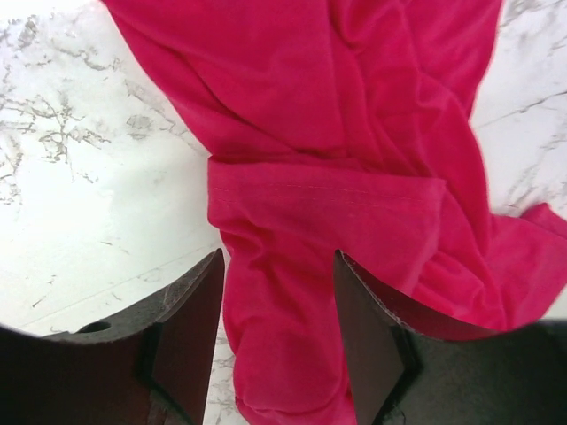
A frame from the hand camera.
Question: What's the camera's distance to the surface at (497, 337)? Report lengths in cm. Leave out the unit.
Answer: 4.1

Question: In this image, which is closer: the surface at (297, 146) or the surface at (505, 281)?
Answer: surface at (297, 146)

Question: the depth at the pink cloth at (337, 213)? Report lengths in cm. Leave out the unit.
Answer: 20.2

Question: Depth check: is the surface at (235, 324) in front of the surface at (242, 214) from the camera's point of view? (yes/no)
Answer: no

